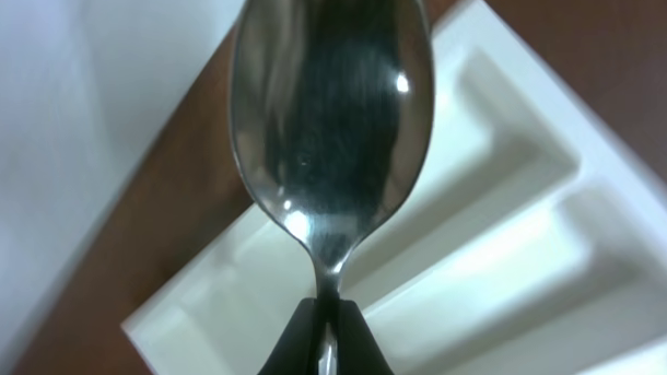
### What depth does the camera see pixel (34,328) at? Measure in mm.
519 millimetres

### Which is nearer to us in this shot, pixel (234,337) or pixel (88,18)?
Pixel (88,18)

### Which is farther from the spot the photo was taken from, pixel (41,335) or pixel (561,237)?
Pixel (41,335)

### please estimate depth for pixel (285,20)
Measure in mm.
75 millimetres

### What's the straight distance from pixel (51,198) over to pixel (561,237)? Measure in mm.
435 millimetres

### Pixel (285,20) to pixel (34,328), how far? Measure in mm.
673 millimetres

### Estimate the distance between the camera and pixel (51,198). Measure in mm.
326 millimetres

